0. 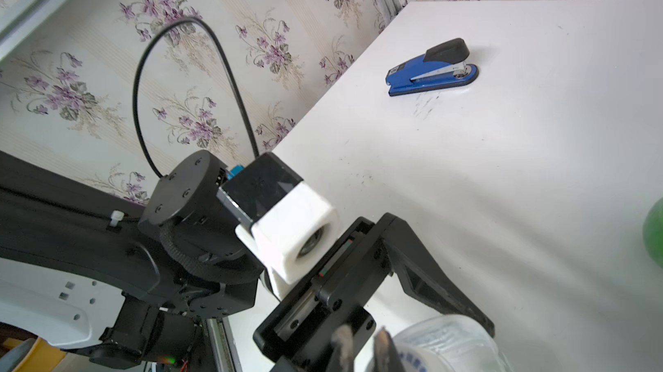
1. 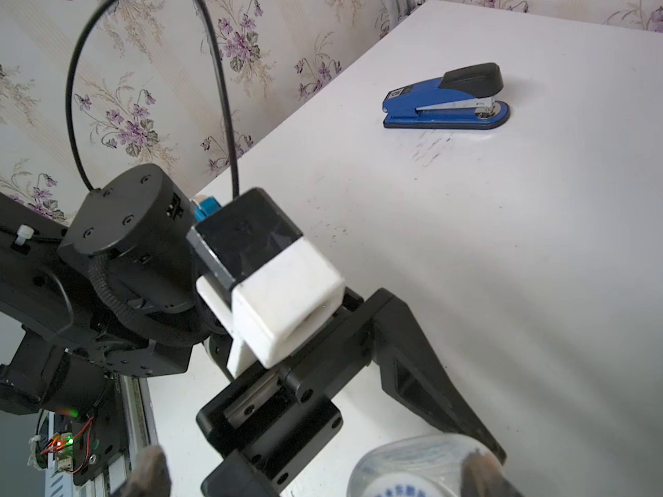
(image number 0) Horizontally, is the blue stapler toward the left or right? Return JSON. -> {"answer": "right"}
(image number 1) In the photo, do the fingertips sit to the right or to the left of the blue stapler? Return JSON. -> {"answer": "left"}
